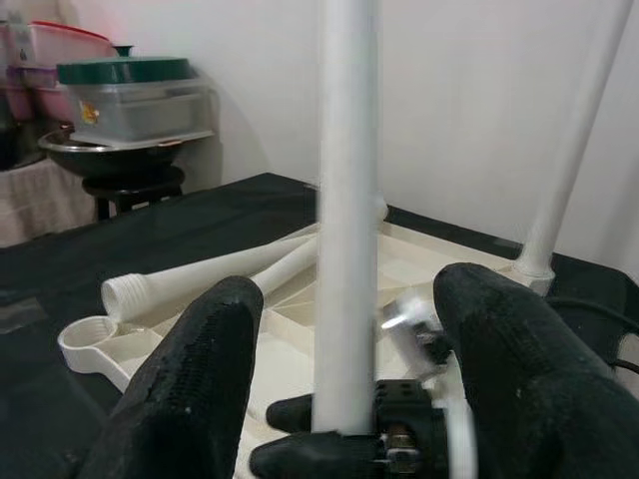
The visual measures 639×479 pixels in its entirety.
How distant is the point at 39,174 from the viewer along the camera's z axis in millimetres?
1002

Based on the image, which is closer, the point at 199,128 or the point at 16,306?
the point at 16,306

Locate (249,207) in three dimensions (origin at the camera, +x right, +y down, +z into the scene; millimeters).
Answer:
(-161, -71, 854)

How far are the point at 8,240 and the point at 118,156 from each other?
378 mm

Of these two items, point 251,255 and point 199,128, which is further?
point 199,128

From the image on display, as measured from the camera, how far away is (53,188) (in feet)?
3.389

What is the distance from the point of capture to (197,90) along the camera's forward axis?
101.7 cm

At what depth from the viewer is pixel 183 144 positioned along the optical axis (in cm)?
102.7

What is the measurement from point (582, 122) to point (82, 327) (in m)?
0.664

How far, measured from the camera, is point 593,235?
0.728 m

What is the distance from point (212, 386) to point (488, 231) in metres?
0.795

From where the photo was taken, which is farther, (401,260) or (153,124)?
(153,124)

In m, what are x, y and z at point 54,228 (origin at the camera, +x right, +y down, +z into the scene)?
(-0.723, -0.034, 1.065)

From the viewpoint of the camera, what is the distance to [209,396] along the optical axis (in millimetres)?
64

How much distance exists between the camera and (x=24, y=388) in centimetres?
40.6

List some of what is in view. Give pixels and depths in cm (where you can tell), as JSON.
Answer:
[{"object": "dark stool", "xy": [131, 186], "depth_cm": 99.0}, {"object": "green lid", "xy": [124, 70], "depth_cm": 86.3}, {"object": "plain white wall", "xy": [479, 100]}, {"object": "metal bowl", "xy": [110, 149], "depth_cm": 90.6}]

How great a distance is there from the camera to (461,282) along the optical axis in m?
0.088
